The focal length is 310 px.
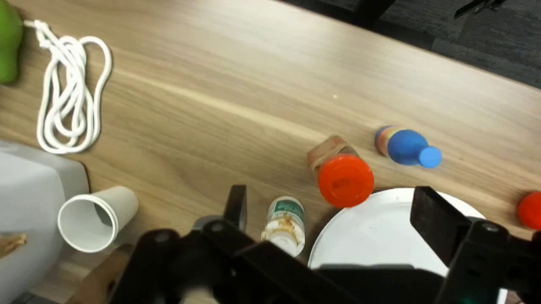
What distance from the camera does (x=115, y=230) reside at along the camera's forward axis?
317 millimetres

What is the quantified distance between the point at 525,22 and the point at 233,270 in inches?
66.28

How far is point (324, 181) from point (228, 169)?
0.150m

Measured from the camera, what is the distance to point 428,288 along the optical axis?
0.284 feet

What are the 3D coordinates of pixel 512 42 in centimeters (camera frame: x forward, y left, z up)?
(128.8, -99.6, 46.3)

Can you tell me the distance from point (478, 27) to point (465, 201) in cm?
127.9

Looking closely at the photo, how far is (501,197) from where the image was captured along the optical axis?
0.343m

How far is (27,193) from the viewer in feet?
0.982

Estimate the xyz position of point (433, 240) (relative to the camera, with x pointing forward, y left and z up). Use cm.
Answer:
(13.8, -7.2, -3.9)

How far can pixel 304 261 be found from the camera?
1.233ft

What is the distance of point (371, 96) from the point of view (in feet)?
1.104

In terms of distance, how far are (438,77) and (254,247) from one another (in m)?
0.315

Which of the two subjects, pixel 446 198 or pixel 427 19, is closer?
pixel 446 198

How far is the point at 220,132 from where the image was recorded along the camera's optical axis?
0.357 metres

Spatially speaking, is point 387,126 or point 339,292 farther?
point 387,126

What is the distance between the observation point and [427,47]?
1268mm

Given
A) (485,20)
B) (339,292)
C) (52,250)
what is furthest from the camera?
(485,20)

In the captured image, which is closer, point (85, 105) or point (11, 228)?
point (11, 228)

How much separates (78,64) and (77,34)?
0.037 m

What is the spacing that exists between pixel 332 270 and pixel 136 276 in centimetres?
5.8

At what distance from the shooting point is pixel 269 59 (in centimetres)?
33.9

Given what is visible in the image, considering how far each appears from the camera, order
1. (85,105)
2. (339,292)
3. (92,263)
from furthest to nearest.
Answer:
1. (92,263)
2. (85,105)
3. (339,292)

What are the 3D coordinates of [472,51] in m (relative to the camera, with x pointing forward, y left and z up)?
(1.304, -0.844, 0.433)
